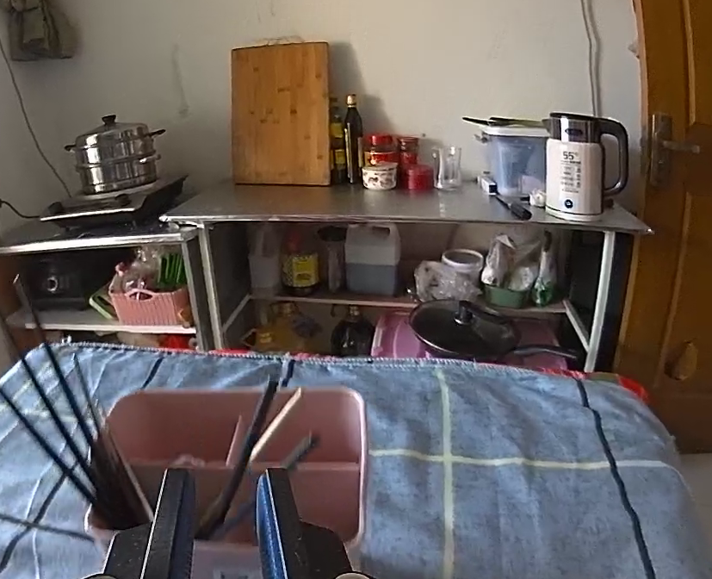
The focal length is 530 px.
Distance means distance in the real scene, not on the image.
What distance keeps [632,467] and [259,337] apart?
128.0 cm

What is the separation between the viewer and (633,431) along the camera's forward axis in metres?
0.474

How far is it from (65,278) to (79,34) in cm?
87.8

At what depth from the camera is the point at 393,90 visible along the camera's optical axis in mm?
1527

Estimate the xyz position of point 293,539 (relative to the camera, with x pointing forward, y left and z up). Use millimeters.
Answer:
(90, 10, -46)

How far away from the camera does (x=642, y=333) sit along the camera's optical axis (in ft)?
4.374

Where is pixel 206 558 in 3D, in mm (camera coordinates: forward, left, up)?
(230, 69, -133)

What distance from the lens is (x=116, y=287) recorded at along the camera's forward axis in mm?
1372

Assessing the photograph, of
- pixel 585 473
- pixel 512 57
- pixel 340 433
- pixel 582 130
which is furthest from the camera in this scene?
pixel 512 57

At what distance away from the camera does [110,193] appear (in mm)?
1331

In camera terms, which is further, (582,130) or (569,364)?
(569,364)

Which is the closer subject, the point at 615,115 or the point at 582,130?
the point at 582,130

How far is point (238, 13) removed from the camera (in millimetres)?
1483

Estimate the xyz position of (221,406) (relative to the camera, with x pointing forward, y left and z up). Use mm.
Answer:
(304, 79, -70)

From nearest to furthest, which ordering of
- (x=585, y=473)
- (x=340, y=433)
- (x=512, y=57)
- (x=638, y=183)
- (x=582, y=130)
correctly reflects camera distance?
(x=340, y=433), (x=585, y=473), (x=582, y=130), (x=638, y=183), (x=512, y=57)

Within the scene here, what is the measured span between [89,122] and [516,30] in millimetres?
1445

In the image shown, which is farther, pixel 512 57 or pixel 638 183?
pixel 512 57

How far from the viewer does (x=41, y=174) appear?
1.566 m

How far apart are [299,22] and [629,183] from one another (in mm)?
1043

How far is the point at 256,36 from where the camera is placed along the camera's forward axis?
1.508 m

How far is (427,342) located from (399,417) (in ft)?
2.750

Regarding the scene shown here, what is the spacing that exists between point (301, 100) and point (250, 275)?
565mm

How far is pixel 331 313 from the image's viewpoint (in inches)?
67.66
